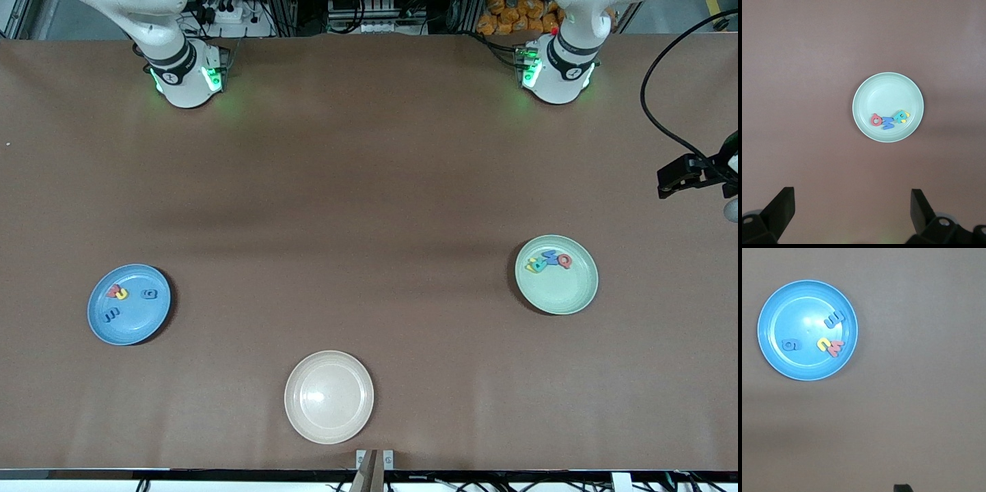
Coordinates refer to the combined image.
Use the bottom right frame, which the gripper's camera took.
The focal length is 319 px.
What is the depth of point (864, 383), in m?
0.660
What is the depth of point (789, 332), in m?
0.644
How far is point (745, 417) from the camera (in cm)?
66.4
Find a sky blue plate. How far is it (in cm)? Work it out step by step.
Location: (808, 328)
Edges: (757, 330), (858, 330)
Size in pixels = 858 − 757 = 101 px
Actual size ≈ 19.9 cm
Distance from the camera = focal length × actual size / size in pixels = 319 × 19.9 / 101 = 62.9 cm
